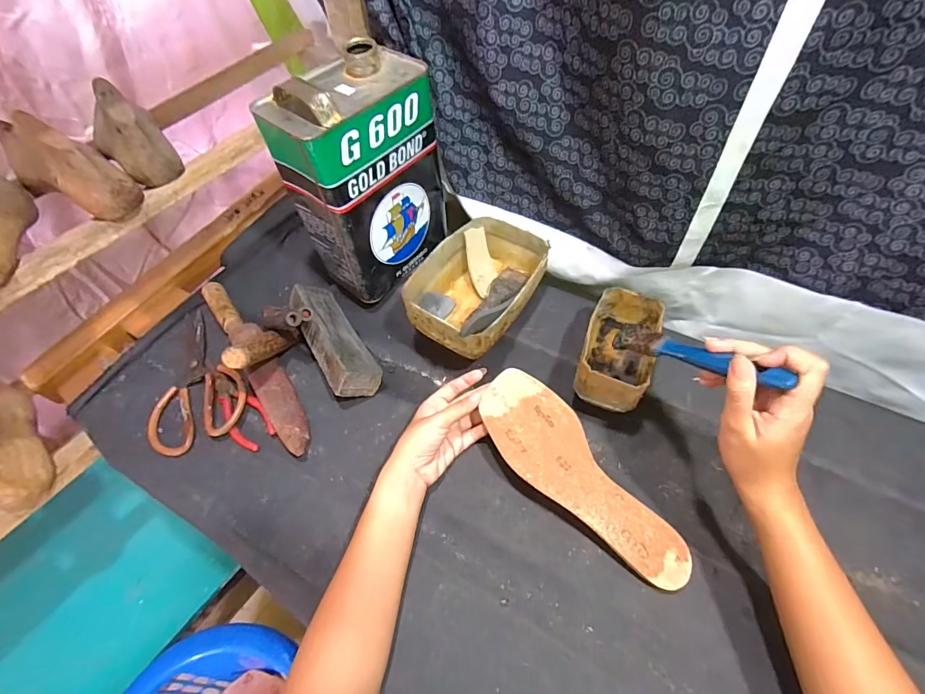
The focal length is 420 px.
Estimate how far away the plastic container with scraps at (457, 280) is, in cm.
53.4
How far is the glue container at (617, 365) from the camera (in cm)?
47.3
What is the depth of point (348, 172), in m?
0.470
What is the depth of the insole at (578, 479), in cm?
40.2
